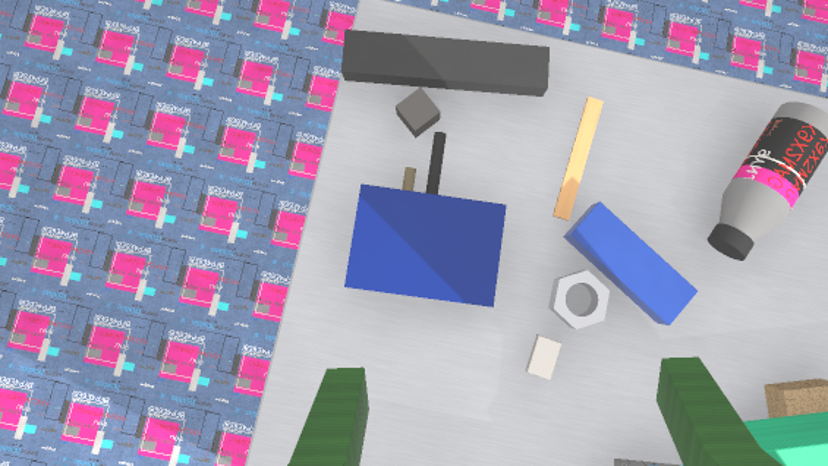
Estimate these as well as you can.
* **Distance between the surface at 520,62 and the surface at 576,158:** 9 cm
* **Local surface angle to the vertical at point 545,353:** 90°
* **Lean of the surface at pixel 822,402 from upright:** 90°
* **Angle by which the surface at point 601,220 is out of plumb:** 90°
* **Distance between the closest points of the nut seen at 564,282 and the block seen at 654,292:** 1 cm
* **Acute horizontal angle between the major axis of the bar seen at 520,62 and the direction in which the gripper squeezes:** 5°
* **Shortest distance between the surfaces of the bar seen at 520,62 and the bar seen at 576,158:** 3 cm
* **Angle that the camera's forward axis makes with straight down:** 4°
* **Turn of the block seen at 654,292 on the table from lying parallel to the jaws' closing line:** 44°
